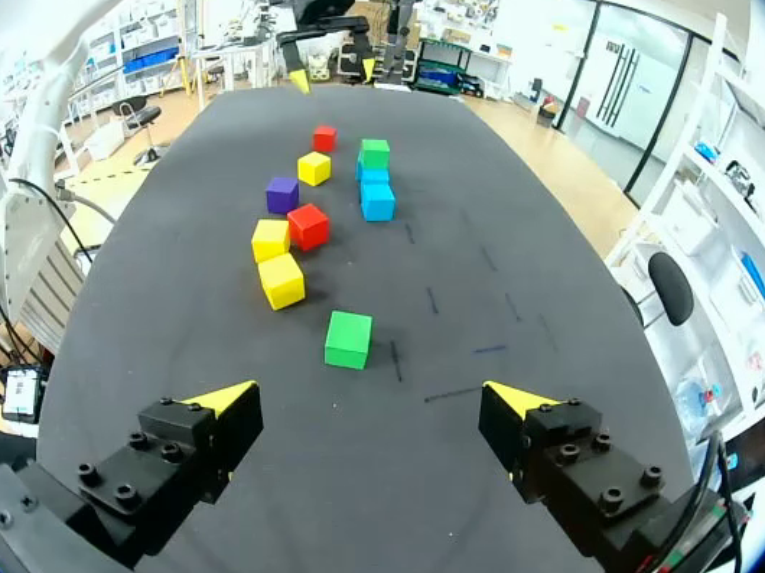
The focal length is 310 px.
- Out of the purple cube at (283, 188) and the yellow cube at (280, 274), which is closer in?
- Looks like the yellow cube.
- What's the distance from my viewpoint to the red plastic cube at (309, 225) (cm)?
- About 27.7 centimeters from the camera.
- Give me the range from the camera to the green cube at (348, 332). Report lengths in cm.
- Its depth is about 21.0 centimeters.
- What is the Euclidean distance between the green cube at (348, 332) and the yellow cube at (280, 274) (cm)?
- About 7.4 centimeters apart.
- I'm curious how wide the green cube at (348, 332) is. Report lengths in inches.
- Around 1.2 inches, I'd say.
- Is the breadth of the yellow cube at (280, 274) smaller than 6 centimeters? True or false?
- true
